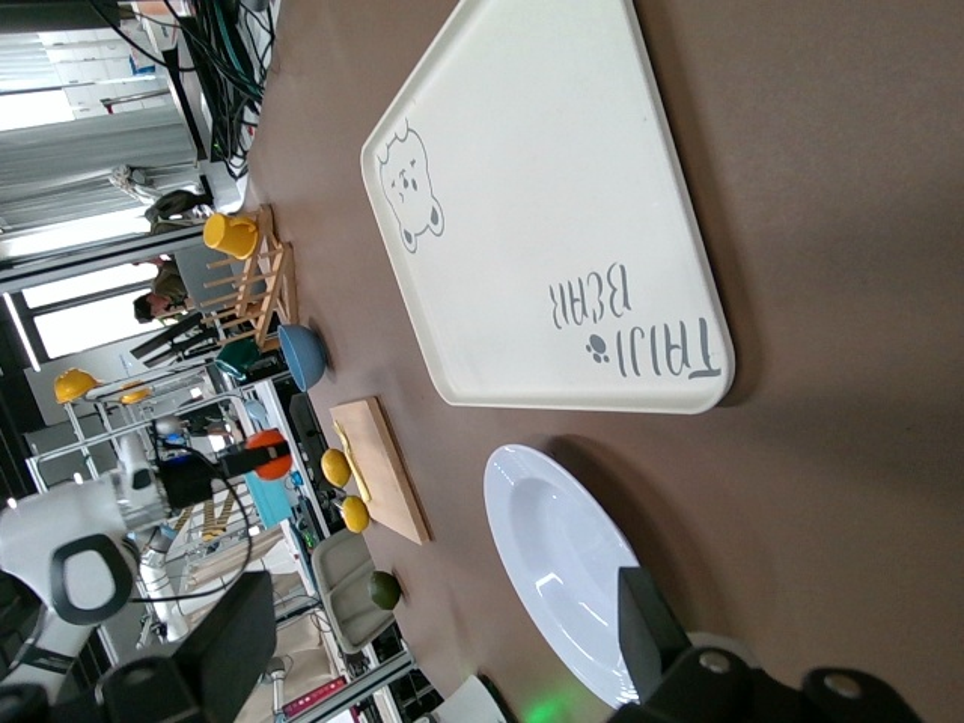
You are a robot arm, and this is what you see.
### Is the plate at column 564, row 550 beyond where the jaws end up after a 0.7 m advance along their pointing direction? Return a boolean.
False

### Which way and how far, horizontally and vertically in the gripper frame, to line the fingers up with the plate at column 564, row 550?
Right 0.080 m, down 0.135 m

